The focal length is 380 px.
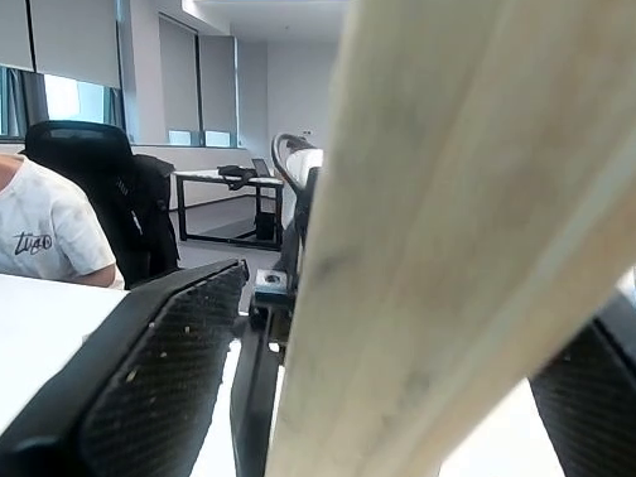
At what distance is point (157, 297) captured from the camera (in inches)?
2.79

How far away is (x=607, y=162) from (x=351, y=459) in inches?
2.97

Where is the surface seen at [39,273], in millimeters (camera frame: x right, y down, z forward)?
(-724, 92, 1097)

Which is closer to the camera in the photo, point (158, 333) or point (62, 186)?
point (158, 333)

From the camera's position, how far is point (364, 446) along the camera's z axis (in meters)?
0.079

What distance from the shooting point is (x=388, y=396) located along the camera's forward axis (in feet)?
0.230

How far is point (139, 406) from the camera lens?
0.062m

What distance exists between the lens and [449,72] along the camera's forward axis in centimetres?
4.7

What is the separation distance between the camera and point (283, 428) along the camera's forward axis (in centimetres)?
9.5

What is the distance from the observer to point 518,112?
4.4 cm

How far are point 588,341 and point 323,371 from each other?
0.154 ft

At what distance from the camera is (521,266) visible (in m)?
0.051

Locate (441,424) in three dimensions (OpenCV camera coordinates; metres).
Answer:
(0.023, 0.036, 0.071)

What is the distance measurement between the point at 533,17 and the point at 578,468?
0.070 metres

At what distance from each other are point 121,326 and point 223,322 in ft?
0.086

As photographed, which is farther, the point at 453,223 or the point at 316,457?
the point at 316,457

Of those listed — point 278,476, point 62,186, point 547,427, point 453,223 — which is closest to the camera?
point 453,223

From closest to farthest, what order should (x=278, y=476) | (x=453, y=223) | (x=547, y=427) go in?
(x=453, y=223)
(x=547, y=427)
(x=278, y=476)

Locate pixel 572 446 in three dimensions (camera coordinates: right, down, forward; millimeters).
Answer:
(44, 36, 62)

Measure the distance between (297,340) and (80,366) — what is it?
1.42 inches

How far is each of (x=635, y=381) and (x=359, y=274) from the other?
42mm

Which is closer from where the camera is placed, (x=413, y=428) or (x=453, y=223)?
(x=453, y=223)

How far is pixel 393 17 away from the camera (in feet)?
0.162
